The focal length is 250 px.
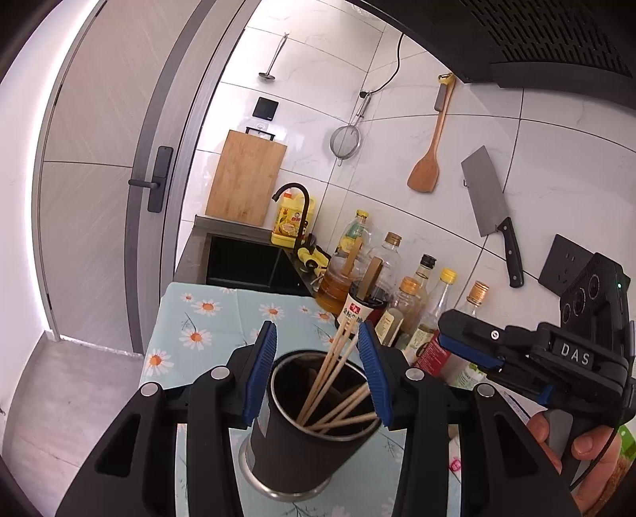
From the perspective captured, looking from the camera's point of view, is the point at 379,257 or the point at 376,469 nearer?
the point at 376,469

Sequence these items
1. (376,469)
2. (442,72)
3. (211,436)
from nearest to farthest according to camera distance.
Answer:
(211,436)
(376,469)
(442,72)

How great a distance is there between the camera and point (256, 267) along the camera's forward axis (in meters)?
1.02

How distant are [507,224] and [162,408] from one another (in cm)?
49.3

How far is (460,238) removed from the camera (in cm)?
45.5

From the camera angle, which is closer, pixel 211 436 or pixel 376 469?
pixel 211 436

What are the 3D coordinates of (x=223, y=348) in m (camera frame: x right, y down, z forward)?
(-0.171, 0.146, 0.398)

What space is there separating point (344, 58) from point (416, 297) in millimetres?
1066

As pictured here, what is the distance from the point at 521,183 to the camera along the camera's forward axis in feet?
1.07

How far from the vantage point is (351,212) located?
0.86 metres

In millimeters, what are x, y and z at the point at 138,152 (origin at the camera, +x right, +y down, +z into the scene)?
(-746, -468, 726)

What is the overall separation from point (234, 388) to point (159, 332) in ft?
1.30

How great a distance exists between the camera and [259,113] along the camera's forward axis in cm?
82.8

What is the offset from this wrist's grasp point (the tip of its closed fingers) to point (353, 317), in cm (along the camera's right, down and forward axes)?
(7.7, 8.2, 41.7)

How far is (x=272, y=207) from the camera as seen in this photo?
3.355 feet

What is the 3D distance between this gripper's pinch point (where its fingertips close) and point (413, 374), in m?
0.06

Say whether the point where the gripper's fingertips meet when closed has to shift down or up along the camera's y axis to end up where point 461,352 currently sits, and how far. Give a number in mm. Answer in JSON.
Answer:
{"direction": "down", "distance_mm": 34}

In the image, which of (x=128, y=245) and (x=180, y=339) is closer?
(x=180, y=339)

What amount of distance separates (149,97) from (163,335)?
95.5cm

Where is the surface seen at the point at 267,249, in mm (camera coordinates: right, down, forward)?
(-217, -68, 1010)

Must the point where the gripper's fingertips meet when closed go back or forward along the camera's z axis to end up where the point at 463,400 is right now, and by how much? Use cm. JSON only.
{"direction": "back", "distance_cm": 6.2}

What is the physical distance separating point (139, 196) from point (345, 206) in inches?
34.16

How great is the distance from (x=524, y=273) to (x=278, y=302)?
55.1 cm

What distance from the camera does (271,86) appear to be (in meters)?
0.79

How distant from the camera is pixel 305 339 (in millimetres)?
511

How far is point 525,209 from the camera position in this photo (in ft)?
1.05

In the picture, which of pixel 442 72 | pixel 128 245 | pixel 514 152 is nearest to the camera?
pixel 514 152
